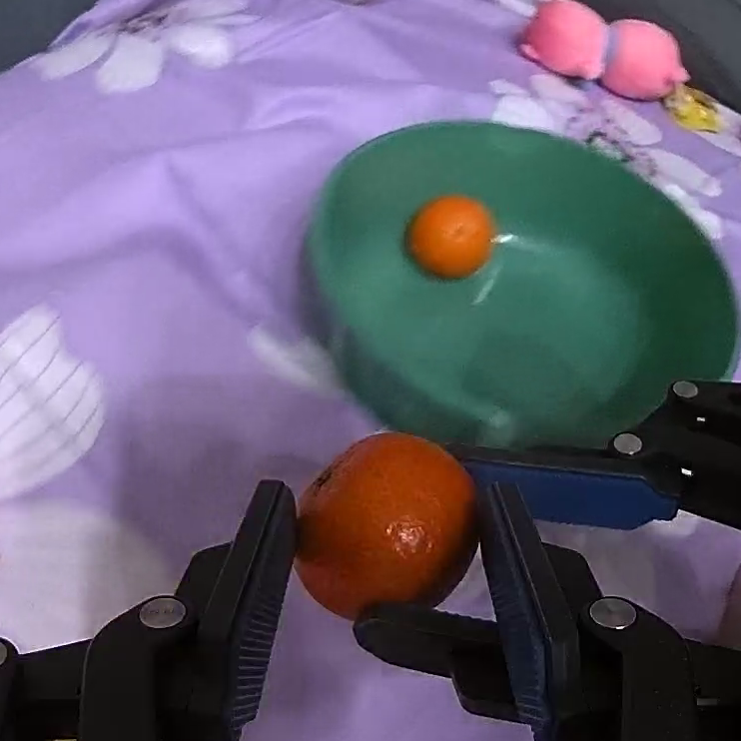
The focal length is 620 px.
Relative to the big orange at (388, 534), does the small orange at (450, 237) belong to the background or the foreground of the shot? the background
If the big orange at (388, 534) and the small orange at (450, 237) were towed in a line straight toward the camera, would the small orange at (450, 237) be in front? no
